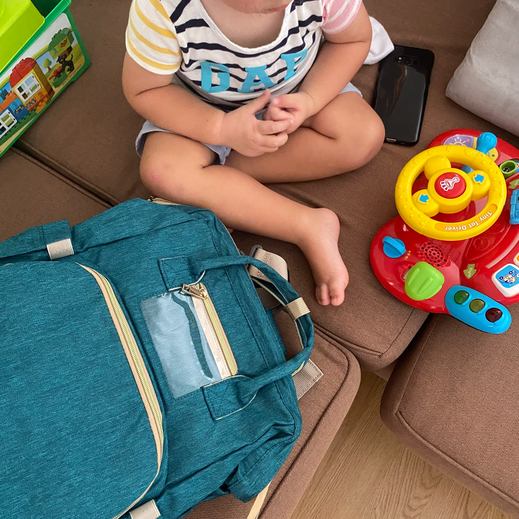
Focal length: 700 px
Prompt: How wide does the hand have to open to take the black smartphone at (403, 93)?
[A] 2 inches [B] 3 inches
Response: B

Prompt: Longest visible extent of the blue toy key fob at (477, 310)?
[A] 7 inches [B] 16 inches [C] 4 inches
Response: C

Prompt: Would a 2.5 inches slot accommodate the blue toy key fob at (477, 310) widthwise?
[A] No [B] Yes
Response: B

Prompt: Measure longest side of the black smartphone at (403, 93).
[A] 3 inches [B] 2 inches [C] 1 inch [D] 6 inches
Response: D

Prompt: How far off is the green lever on toy at (423, 281) from whoever took this picture?
[A] 67 inches [B] 35 inches
Response: B

Prompt: will need to grip the green lever on toy at (423, 281), how wide is it
[A] 2 inches [B] 3 inches
Response: A

